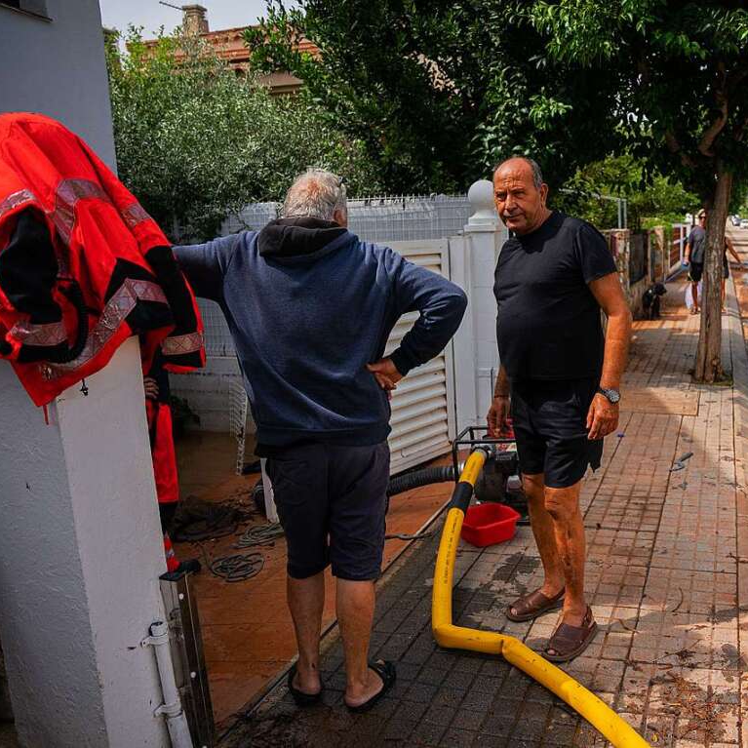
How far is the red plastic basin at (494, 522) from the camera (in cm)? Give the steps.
Opposite edges: (462, 524), (517, 524)
Physical span ≈ 32.8 cm
Span in the image = 517 - 462 = 55 px
Focal length ≈ 820 px
Depth = focal length × physical span / span in the image = 820 × 32.8 / 55 = 489.0 cm
